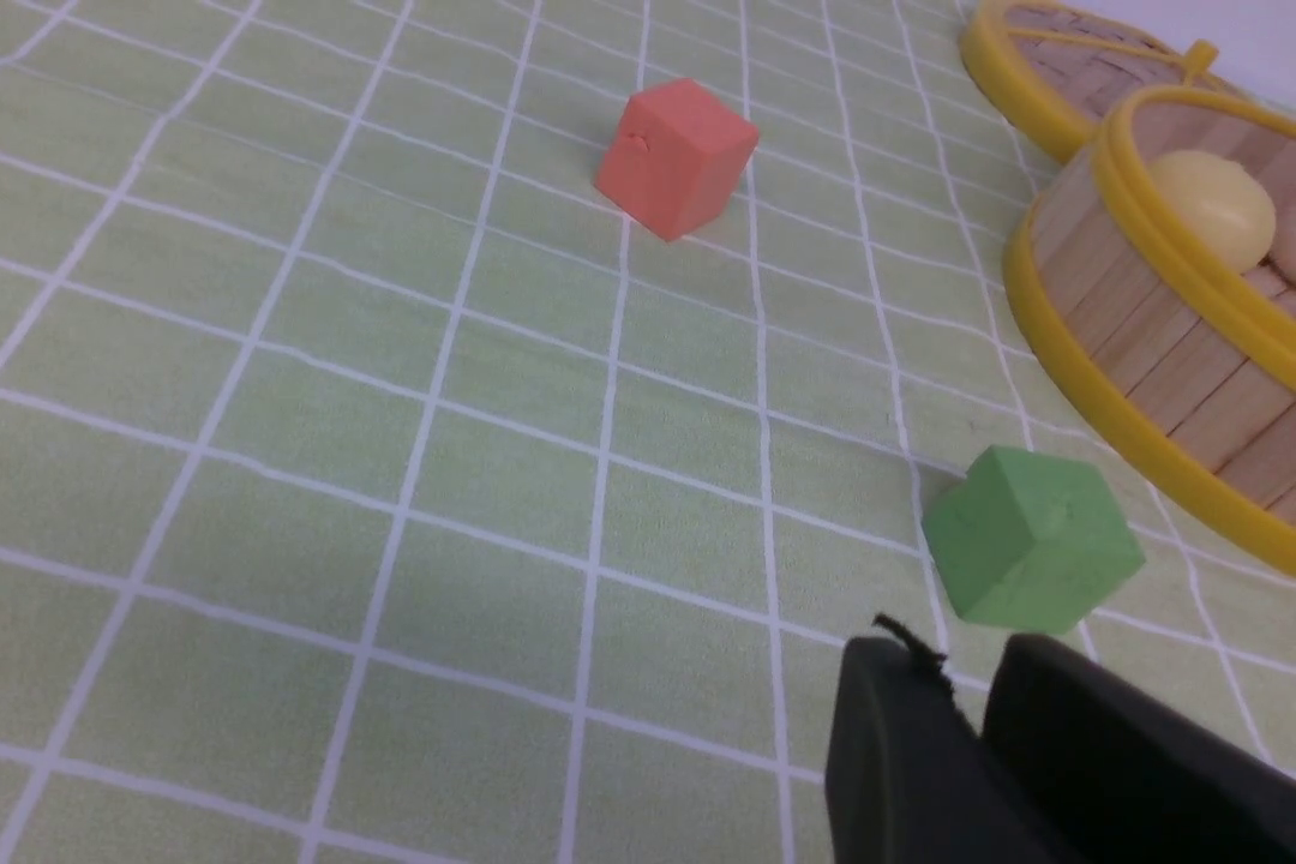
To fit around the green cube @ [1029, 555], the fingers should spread 0.052 meters.
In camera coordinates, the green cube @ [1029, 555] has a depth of 0.272 meters.
